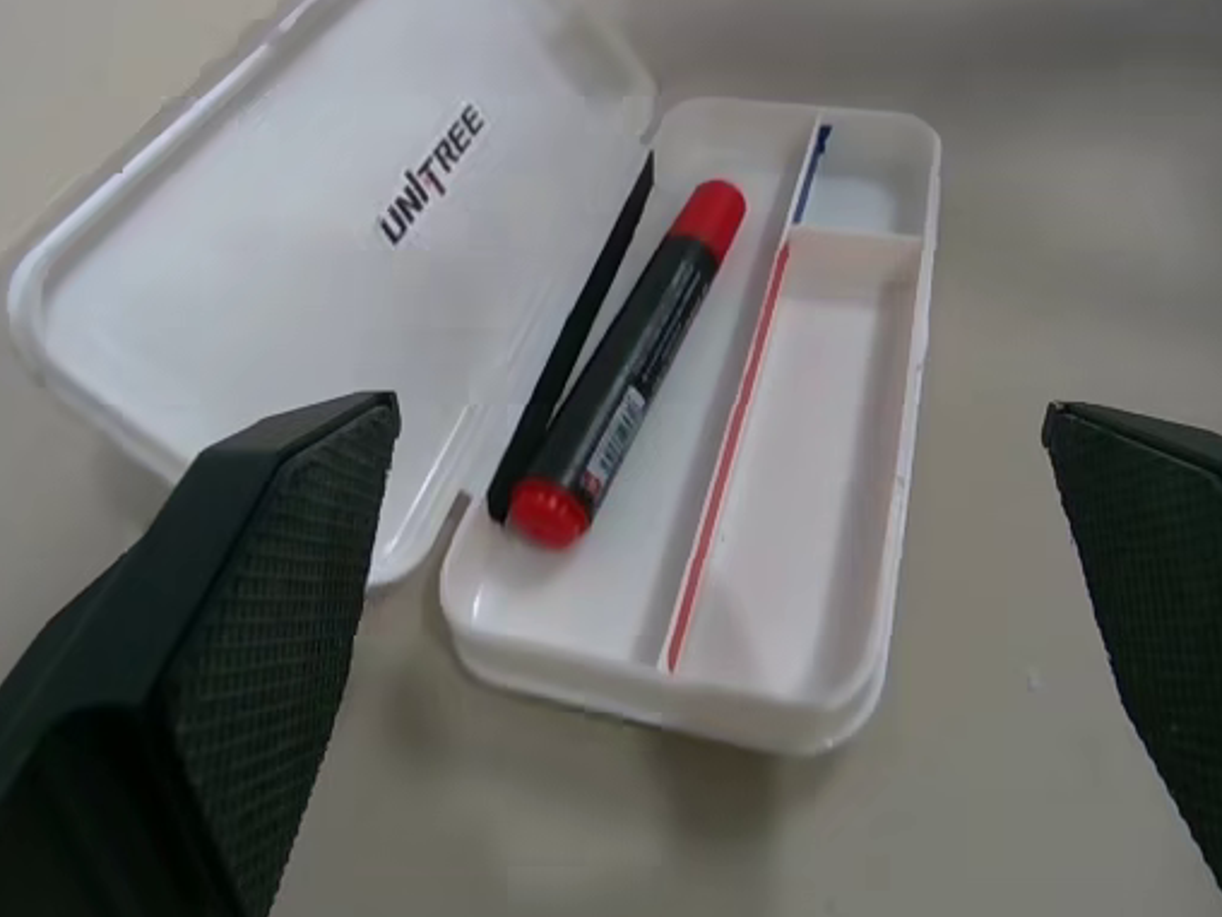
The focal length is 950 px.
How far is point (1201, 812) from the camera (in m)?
0.074
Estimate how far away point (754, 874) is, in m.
0.157
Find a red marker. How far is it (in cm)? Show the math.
Pixel: (626, 364)
Edges: (600, 344), (660, 380)
Size in pixels = sqrt((660 - 600)^2 + (380 - 344)^2) = 70 px
Physical size: about 1.7 cm
Depth = focal length * physical size / size in pixels = 950 * 1.7 / 70 = 23.1 cm
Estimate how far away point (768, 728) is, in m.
0.165
